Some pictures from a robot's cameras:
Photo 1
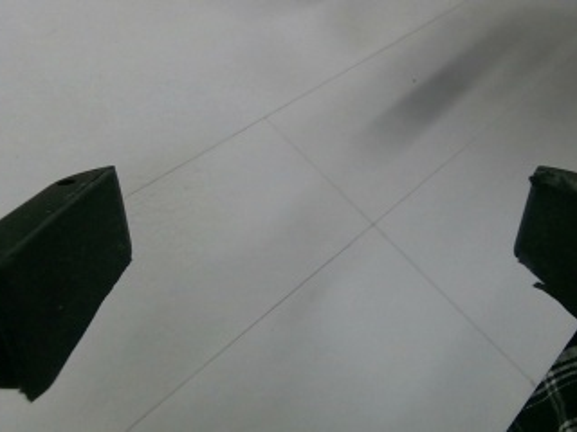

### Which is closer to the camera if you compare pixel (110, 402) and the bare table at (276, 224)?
Going with pixel (110, 402).

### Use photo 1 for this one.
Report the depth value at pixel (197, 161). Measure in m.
Pixel (197, 161) sits about 0.219 m away.

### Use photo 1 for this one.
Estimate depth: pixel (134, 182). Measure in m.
Close to 0.209 m.

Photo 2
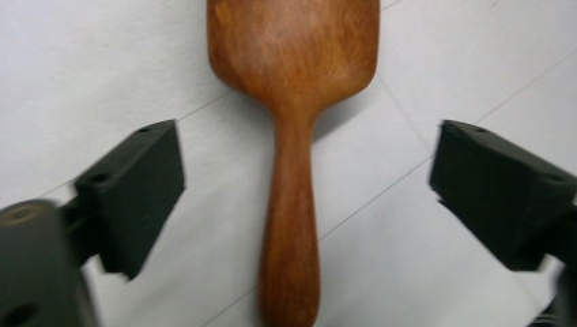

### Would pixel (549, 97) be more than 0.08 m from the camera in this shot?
yep

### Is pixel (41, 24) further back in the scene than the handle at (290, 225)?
yep

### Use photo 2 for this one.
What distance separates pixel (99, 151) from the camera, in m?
Pixel (99, 151) sits about 0.147 m away.

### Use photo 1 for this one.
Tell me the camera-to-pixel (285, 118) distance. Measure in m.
It's roughly 0.240 m from the lens.

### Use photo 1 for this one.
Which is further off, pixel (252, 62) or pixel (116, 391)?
Pixel (252, 62), I'd say.

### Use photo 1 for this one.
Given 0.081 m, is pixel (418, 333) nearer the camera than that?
nope

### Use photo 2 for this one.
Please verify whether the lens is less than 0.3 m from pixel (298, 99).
yep

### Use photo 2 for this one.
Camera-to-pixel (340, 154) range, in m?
Roughly 0.166 m from the viewpoint.

